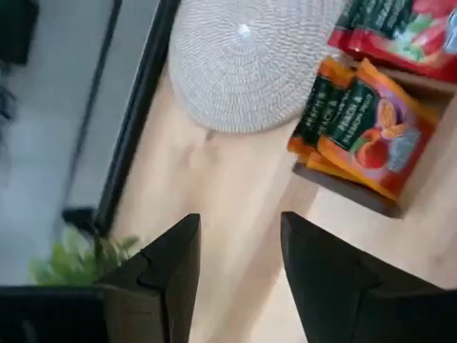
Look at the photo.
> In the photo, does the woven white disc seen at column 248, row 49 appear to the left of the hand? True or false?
False
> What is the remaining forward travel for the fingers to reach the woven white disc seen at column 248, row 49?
9 in
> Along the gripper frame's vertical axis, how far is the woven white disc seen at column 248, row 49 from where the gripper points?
Up by 3 in
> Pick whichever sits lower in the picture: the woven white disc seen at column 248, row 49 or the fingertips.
The fingertips
